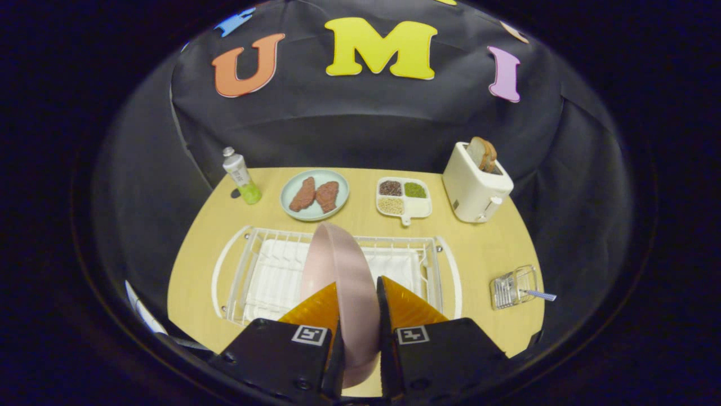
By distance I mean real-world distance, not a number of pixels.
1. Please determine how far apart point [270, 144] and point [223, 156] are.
around 11.1 inches
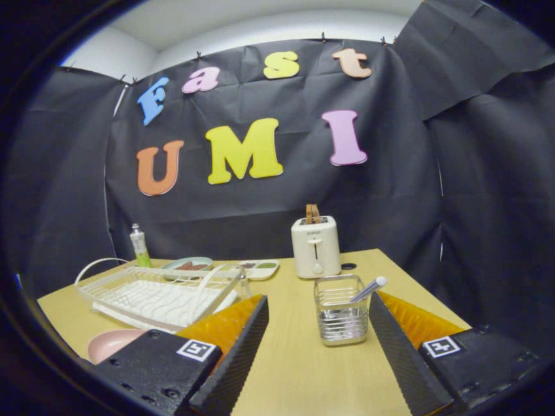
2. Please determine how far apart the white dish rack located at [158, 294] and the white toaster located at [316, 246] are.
around 17.7 inches
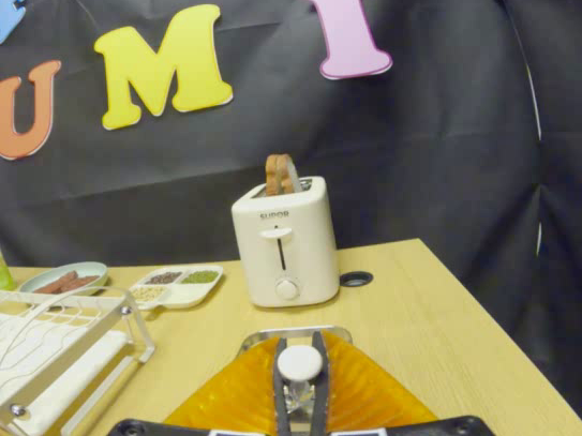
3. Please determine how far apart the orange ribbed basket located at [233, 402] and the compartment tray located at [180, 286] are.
around 19.9 inches
